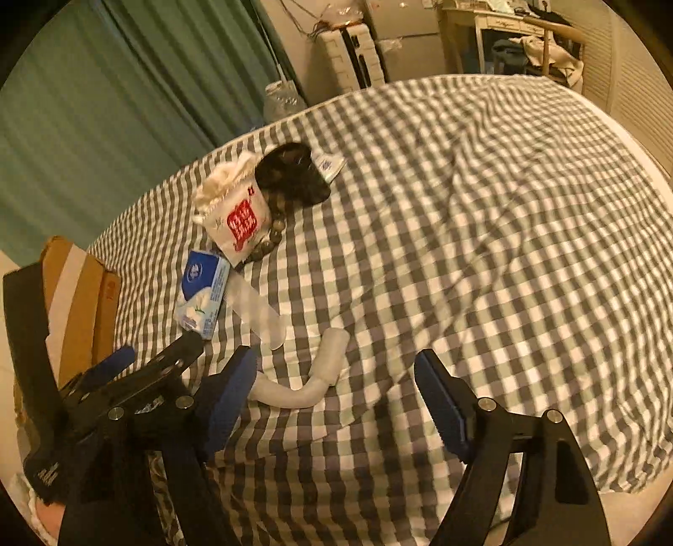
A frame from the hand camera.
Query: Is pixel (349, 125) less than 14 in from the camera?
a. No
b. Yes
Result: b.
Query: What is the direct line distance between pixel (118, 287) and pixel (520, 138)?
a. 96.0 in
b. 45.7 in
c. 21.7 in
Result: c.
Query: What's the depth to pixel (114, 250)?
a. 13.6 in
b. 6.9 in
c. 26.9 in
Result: a.
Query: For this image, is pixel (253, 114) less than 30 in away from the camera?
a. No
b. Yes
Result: a.
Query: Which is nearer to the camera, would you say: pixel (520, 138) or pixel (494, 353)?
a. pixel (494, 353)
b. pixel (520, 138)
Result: a.
